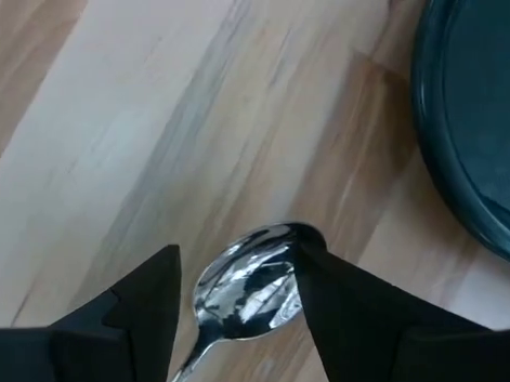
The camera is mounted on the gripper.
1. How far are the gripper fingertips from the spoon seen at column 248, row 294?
~0.020 meters.
